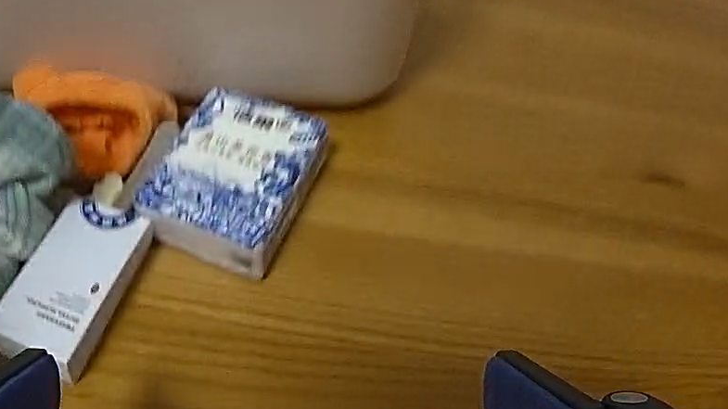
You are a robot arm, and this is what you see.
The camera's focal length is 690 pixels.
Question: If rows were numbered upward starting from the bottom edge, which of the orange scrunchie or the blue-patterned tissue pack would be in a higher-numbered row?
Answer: the orange scrunchie

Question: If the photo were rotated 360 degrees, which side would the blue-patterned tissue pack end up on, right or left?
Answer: left

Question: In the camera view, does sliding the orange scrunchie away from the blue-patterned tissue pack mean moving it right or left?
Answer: left

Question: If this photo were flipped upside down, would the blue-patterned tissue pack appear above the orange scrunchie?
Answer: yes

